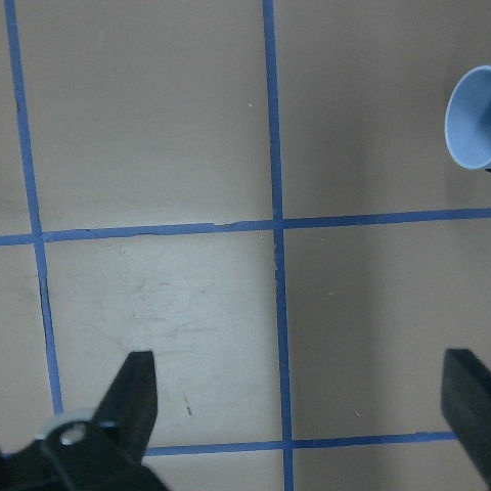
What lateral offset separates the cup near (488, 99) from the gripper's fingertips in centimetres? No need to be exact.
right: 15 centimeters

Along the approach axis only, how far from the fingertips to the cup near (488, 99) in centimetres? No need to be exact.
23 centimeters

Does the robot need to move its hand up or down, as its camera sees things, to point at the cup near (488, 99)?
up

